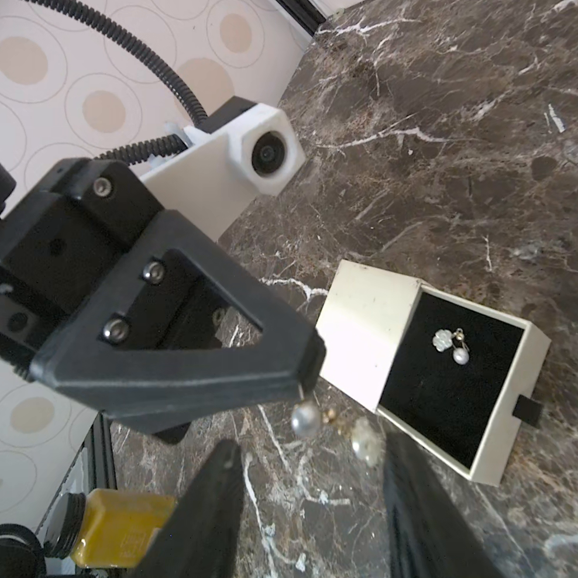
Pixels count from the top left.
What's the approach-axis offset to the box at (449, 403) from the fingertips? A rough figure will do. 9 cm
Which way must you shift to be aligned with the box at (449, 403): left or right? Right
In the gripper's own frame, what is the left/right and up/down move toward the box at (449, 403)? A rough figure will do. Right 7 cm and down 8 cm
